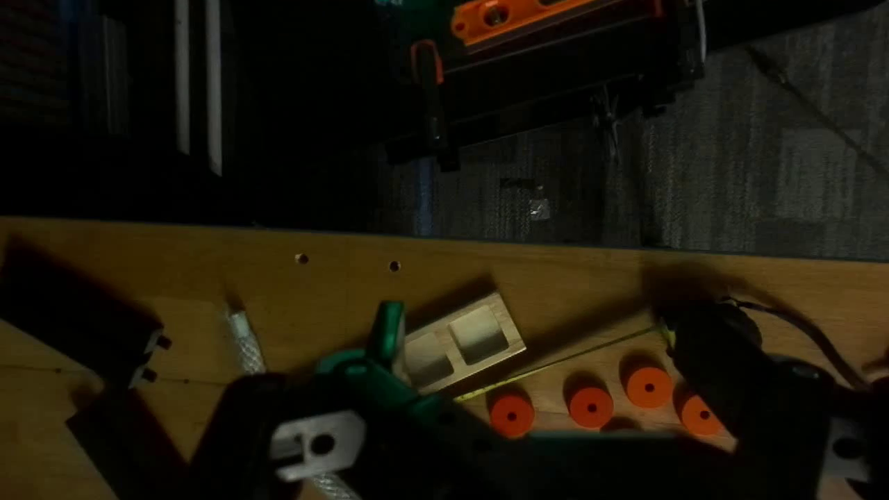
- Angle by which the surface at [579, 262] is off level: 0 degrees
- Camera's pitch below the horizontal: 81 degrees
